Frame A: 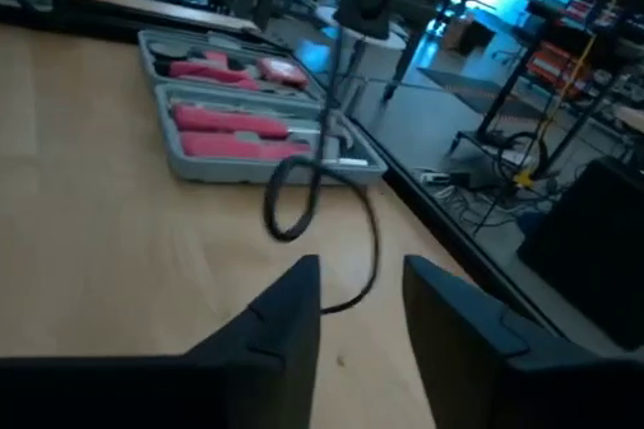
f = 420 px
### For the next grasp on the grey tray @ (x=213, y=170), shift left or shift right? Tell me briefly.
My answer: left.

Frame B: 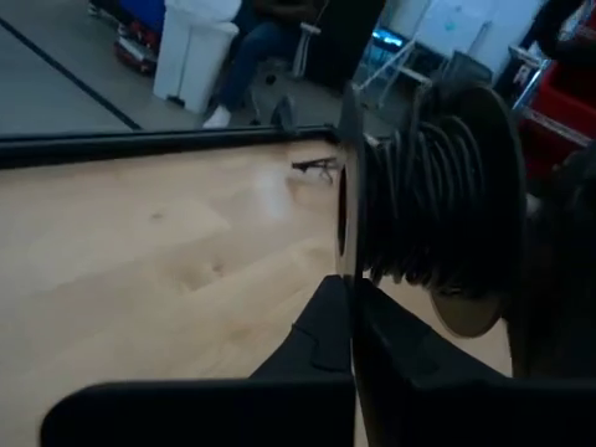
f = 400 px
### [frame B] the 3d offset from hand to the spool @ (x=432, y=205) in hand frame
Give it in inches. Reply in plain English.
Estimate: 1 in to the right, 1 in up and 0 in forward.

